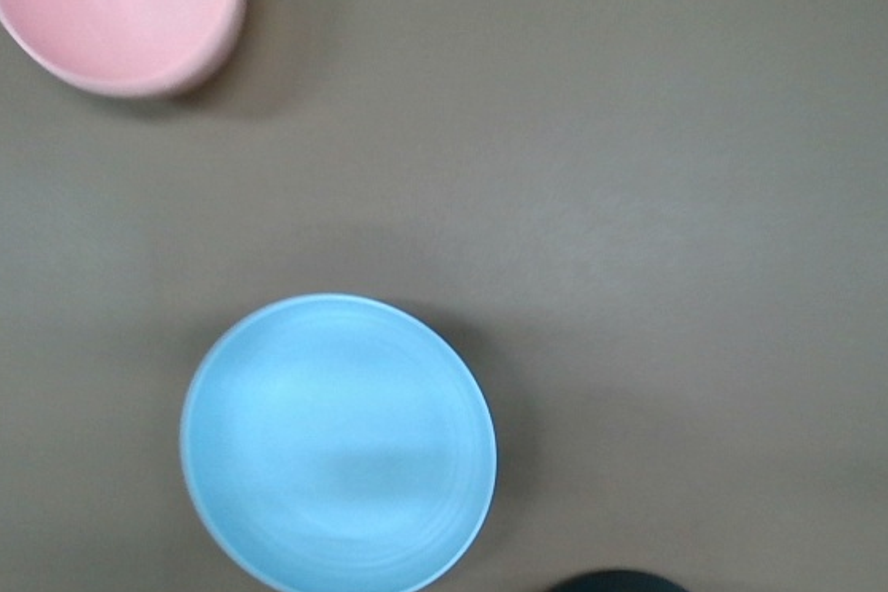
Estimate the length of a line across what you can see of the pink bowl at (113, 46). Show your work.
Real size ~ 10.7 cm
Edges: (23, 47), (231, 47)
Size in the image = 231 - 23 = 208 px
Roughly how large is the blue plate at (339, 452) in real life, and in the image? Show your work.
Real size ~ 19.8 cm
Edges: (194, 377), (481, 521)
Size in the image = sqrt((481 - 194)**2 + (521 - 377)**2) = 321 px
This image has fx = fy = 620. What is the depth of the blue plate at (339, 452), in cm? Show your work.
Depth = focal length * real size / size in the image = 620 * 19.8 / 321 = 38.2 cm
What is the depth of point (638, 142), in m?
0.366
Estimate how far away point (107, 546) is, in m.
0.426
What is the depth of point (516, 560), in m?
0.412
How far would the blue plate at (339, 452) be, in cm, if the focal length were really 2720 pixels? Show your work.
Depth = focal length * real size / size in the image = 2720 * 19.8 / 321 = 167.8 cm
